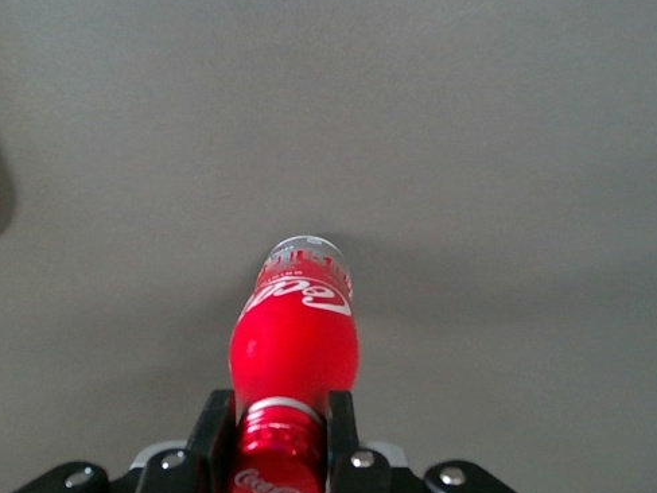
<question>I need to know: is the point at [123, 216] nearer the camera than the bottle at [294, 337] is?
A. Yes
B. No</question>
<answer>B</answer>
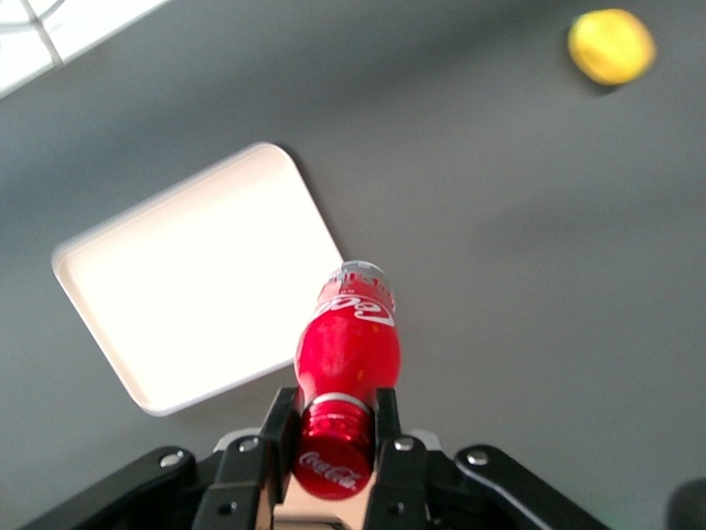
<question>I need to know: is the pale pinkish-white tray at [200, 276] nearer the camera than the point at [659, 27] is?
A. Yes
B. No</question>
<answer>B</answer>
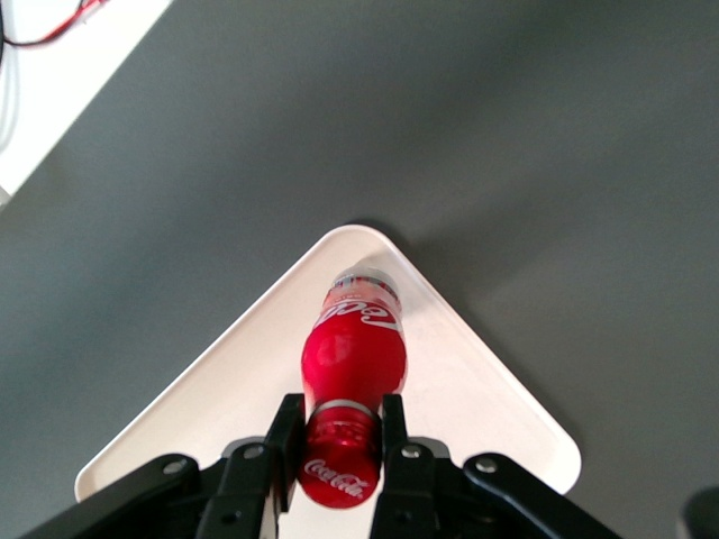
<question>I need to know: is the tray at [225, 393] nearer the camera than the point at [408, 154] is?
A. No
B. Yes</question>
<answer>A</answer>
